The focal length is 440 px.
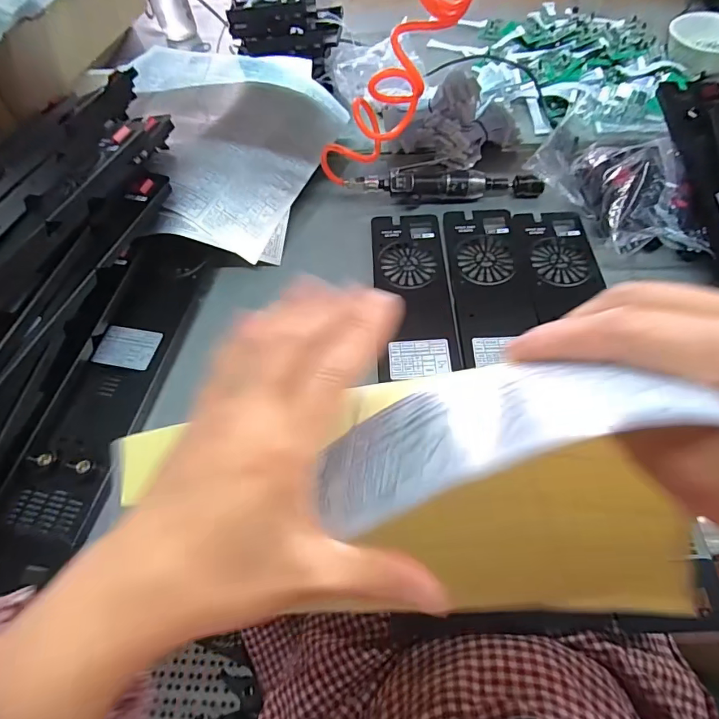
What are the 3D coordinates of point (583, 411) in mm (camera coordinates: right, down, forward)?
(73, 16, 139)

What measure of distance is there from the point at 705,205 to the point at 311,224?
52.9cm

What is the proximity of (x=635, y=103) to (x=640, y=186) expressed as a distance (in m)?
0.303

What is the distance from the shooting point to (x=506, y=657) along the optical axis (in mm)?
376

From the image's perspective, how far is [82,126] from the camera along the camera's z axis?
0.548 m

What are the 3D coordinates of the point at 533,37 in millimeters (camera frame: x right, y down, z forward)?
(345, -639, 830)

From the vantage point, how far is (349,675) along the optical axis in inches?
17.25

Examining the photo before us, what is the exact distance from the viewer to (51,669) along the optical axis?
6.75 inches

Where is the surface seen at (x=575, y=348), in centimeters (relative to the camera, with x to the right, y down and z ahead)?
(7.7, -0.4, 15.2)

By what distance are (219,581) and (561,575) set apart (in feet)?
0.827

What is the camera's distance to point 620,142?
0.651 meters

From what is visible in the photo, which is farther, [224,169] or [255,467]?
[224,169]

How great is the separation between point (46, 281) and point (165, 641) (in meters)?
0.432

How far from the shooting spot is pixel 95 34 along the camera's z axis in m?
0.769

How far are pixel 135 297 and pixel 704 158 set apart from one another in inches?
30.19

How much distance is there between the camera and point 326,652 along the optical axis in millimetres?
448

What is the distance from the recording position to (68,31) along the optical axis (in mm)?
689

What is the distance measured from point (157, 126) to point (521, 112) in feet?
1.988

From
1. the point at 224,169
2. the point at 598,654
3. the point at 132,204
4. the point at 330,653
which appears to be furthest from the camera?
the point at 224,169

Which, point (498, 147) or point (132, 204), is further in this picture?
point (498, 147)

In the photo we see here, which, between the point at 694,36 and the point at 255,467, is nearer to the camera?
the point at 255,467

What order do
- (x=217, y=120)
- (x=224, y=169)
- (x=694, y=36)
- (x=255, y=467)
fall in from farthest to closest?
(x=694, y=36) → (x=217, y=120) → (x=224, y=169) → (x=255, y=467)

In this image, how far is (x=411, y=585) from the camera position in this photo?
0.171 m
